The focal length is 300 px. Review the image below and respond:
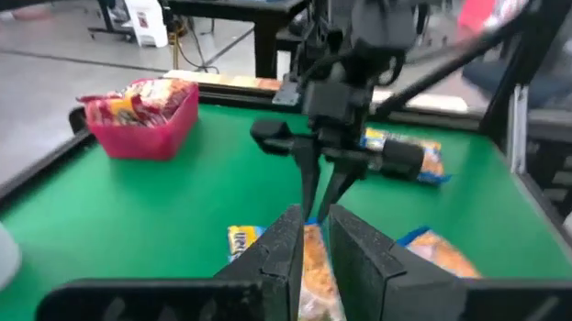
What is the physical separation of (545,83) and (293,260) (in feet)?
7.290

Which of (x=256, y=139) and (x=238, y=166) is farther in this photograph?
(x=238, y=166)

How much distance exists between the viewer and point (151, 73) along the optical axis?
3.114 meters

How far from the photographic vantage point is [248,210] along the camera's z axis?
0.397 meters

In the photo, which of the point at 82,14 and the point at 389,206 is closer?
the point at 389,206

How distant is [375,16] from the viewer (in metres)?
0.269

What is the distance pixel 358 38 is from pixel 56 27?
218.09 inches

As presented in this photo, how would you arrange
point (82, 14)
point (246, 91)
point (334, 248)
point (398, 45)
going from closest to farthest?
point (334, 248) → point (398, 45) → point (246, 91) → point (82, 14)

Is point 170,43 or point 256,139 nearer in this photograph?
point 256,139

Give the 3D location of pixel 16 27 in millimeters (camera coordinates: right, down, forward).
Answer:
(-3785, -1879, 4222)

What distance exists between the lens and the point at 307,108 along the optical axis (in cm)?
28.4

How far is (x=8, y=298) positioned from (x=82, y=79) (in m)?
3.305

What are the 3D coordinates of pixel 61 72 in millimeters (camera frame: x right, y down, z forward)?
(-2294, -894, 3038)

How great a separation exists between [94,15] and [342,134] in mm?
5982

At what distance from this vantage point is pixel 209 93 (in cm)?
66.7

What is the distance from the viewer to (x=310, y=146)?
0.312 m

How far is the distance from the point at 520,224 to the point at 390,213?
0.176m

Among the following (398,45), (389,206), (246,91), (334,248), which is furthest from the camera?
(246,91)

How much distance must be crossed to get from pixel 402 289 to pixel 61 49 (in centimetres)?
469.5

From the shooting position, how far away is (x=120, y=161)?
1.560 feet

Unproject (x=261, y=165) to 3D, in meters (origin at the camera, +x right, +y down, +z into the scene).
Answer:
(-0.040, 0.008, 0.479)

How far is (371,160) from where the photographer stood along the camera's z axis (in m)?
0.302

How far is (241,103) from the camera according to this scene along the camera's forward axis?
645 millimetres
